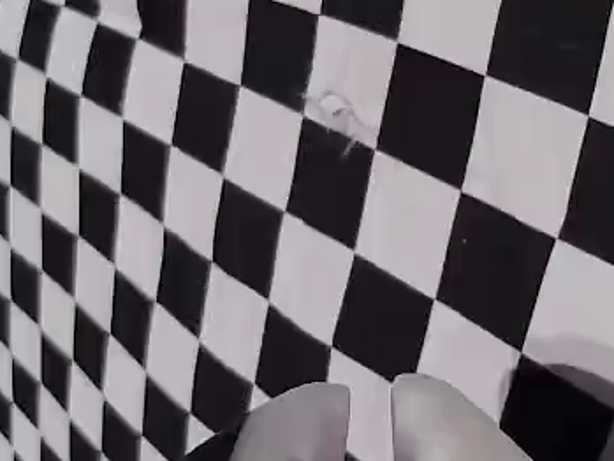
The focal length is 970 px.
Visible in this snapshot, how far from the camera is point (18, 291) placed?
0.29m

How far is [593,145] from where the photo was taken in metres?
0.14

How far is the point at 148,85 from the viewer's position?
22.2 centimetres

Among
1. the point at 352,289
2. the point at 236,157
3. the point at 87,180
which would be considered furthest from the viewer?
the point at 87,180

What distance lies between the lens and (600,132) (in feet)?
0.45

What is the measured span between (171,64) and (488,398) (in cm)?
10.5

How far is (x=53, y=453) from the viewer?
0.30 metres

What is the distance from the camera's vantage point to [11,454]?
32.6 centimetres

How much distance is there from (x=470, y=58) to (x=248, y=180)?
63mm

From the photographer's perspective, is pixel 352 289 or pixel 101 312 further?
pixel 101 312

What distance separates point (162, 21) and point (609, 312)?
0.12 m

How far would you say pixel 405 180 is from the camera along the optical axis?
167 mm

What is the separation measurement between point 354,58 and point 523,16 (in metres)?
0.04

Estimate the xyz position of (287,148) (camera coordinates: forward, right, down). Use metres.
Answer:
(0.189, -0.004, -0.016)

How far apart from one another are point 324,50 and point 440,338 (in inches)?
2.24

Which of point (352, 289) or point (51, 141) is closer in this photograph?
point (352, 289)

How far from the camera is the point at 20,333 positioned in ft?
0.98

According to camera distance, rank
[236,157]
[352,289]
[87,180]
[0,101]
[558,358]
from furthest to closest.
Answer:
[0,101]
[87,180]
[236,157]
[352,289]
[558,358]

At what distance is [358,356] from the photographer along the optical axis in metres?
0.18

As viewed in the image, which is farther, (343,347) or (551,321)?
(343,347)

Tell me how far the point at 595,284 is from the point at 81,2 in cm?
15.9

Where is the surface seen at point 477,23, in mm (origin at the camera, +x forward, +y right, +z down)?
(150, 27, -33)

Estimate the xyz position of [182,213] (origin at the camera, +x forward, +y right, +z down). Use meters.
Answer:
(0.219, -0.028, -0.004)
